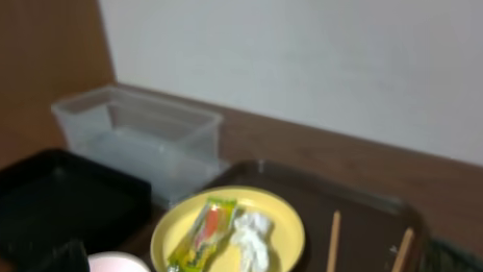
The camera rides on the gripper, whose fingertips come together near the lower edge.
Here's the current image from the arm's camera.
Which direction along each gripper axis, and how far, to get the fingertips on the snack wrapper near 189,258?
6.9 cm left, 21.5 cm down, 23.2 cm forward
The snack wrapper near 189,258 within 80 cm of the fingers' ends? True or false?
true
